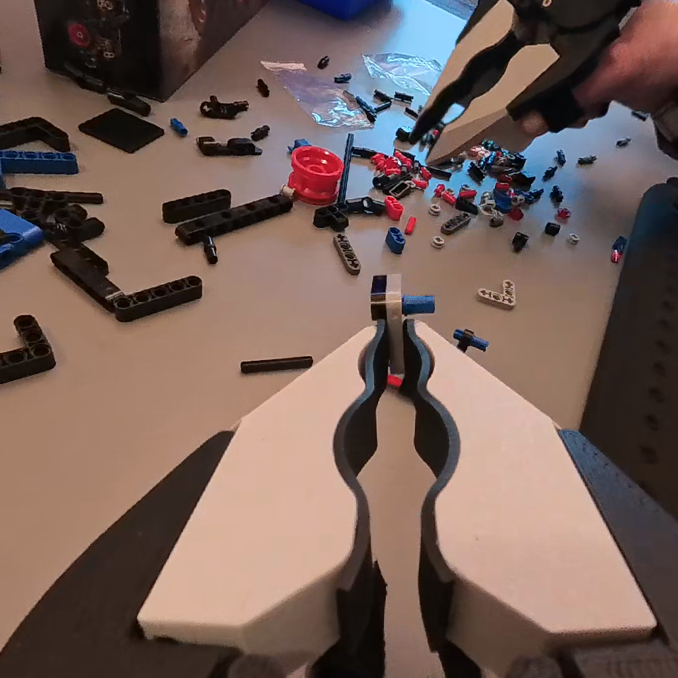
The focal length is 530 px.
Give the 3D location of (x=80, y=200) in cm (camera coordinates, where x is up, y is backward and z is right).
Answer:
(6.5, -28.7, -12.3)

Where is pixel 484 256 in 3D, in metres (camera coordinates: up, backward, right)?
(0.051, -0.336, 0.096)

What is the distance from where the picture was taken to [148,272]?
0.868 ft

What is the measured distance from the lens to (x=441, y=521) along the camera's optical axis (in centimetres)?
7.4

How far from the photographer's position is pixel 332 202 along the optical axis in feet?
1.11

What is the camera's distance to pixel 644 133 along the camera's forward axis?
1.844 ft

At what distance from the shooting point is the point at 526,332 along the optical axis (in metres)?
0.29

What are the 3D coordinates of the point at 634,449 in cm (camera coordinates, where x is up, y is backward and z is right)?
(-5.0, -21.9, 13.3)

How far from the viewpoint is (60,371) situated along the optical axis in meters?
0.22

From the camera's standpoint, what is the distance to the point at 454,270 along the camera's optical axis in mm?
318

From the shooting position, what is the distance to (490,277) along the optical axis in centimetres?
32.1

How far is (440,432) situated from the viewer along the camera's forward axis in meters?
0.10
